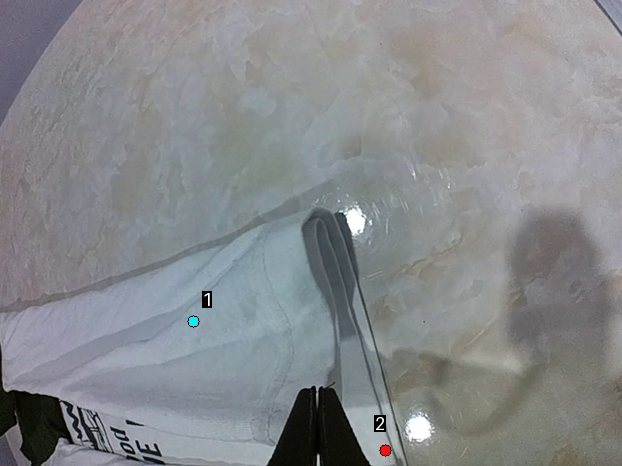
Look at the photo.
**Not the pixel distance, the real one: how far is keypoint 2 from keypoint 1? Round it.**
Approximately 13cm.

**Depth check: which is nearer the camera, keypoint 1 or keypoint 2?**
Keypoint 2 is closer to the camera.

